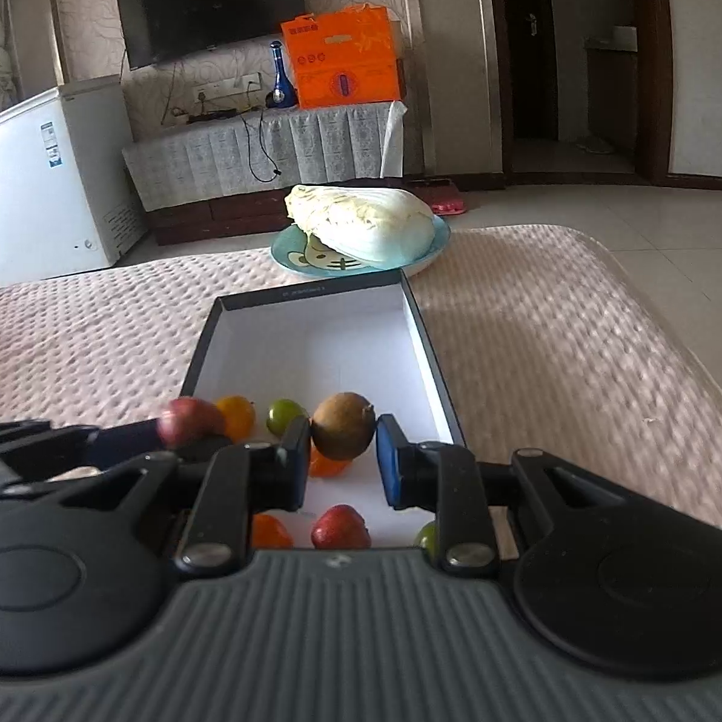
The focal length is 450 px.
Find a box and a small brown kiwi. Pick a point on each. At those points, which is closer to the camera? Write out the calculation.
Box: pixel (341, 53), depth: about 148.5 cm
Small brown kiwi: pixel (344, 420), depth: about 14.3 cm
Compare the depths: 14.3 < 148.5
Answer: small brown kiwi
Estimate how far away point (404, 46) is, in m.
1.766
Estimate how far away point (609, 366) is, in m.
0.310
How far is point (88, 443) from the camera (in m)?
0.175
